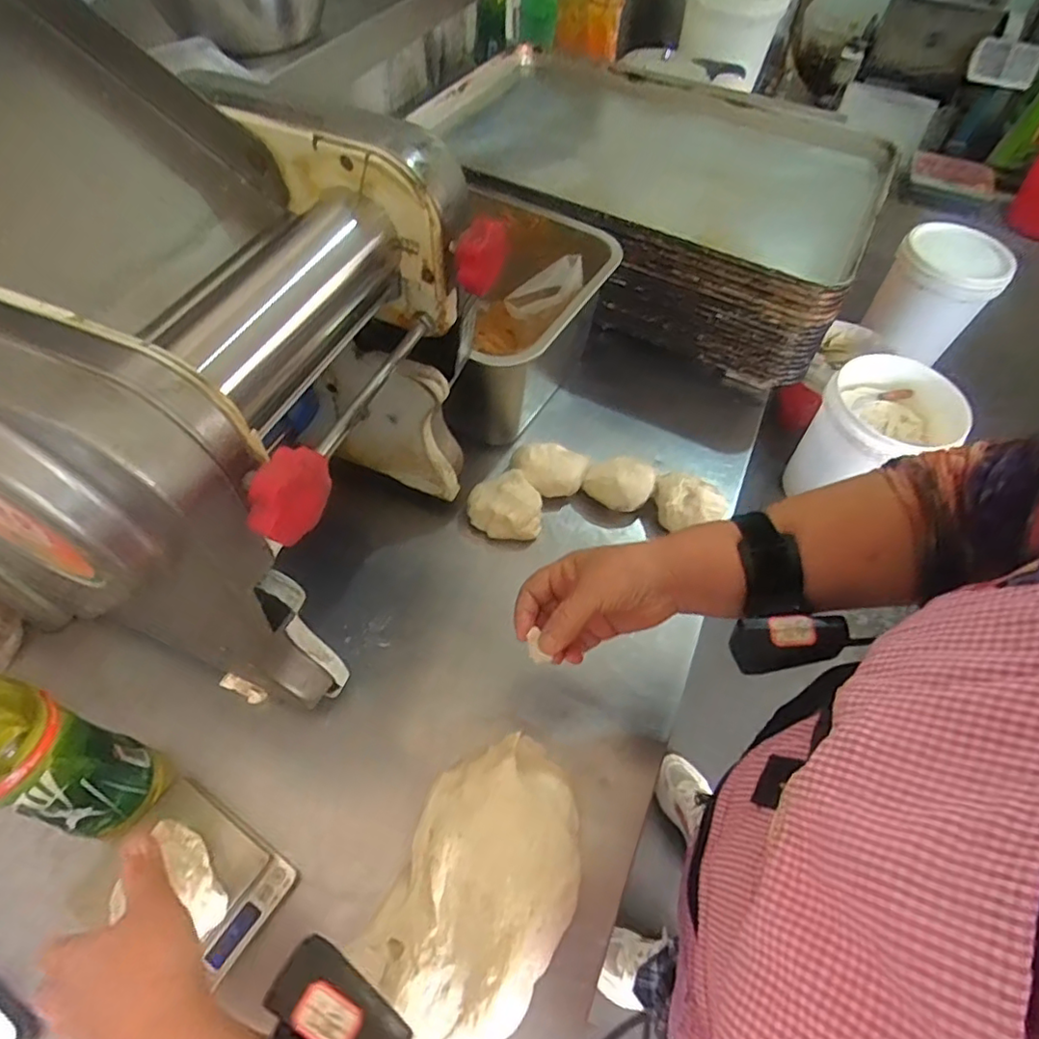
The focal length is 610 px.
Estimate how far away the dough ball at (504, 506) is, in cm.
63.5
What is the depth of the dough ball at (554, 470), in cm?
65.7
